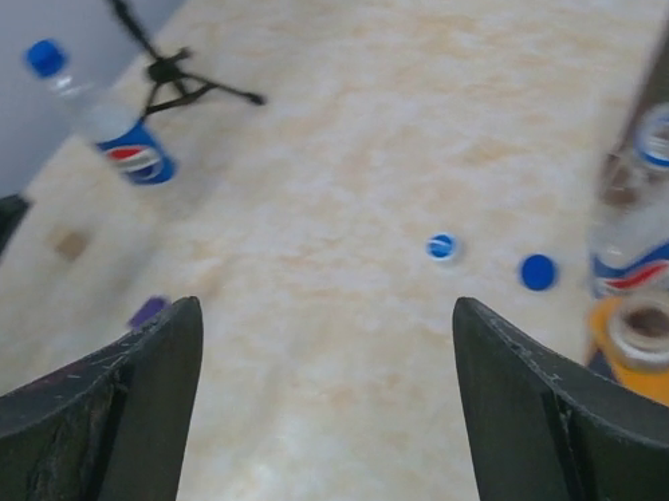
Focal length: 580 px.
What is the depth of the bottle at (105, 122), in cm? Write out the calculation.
Physical span ≈ 17.2 cm
Edges: (26, 52), (168, 178)
Span in the image = sqrt((168 - 26)^2 + (178 - 52)^2) = 190 px
Depth = focal length * physical span / span in the image = 580 * 17.2 / 190 = 52.5 cm
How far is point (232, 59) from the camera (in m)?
0.777
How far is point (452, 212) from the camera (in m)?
0.551
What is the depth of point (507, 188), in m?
0.546
